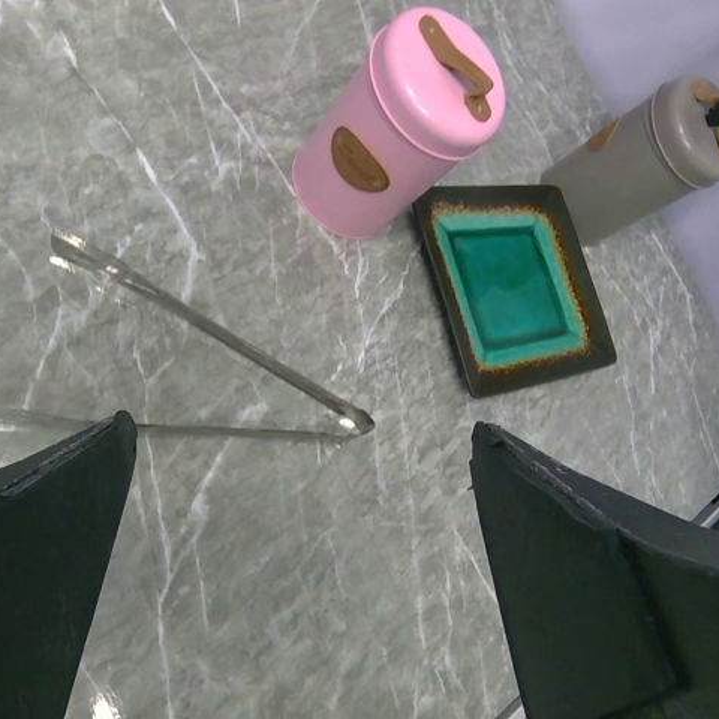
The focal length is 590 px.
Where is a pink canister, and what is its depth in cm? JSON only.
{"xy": [424, 104], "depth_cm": 38.8}
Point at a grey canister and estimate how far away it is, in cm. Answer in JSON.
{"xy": [658, 153], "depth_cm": 54.7}
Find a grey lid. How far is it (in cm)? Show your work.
Location: (688, 143)
Endpoints: (667, 82), (710, 185)
Size in pixels = √((710 − 667)² + (185 − 82)²) = 112 px
Real size ≈ 10.4 cm
Distance = focal length × real size ÷ size in pixels = 590 × 10.4 ÷ 112 = 54.8 cm
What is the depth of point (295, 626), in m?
0.421
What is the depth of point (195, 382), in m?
0.435
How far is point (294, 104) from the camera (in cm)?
54.7
